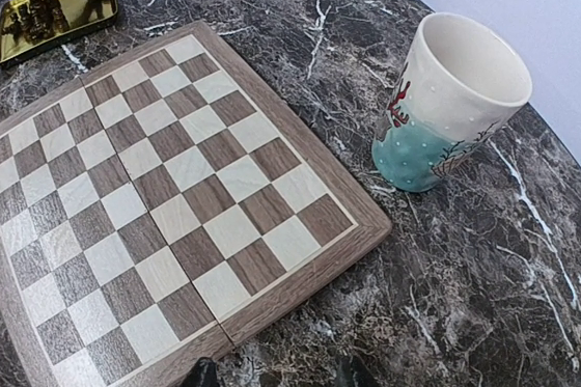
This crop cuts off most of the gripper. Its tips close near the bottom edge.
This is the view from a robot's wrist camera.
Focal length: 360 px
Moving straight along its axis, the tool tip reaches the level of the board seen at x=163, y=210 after 0.157 metres.
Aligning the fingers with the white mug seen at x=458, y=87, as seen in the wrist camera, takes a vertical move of 0.063 metres up.
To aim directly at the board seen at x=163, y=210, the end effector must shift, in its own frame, down.
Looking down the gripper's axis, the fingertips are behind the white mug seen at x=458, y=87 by 0.134 metres.
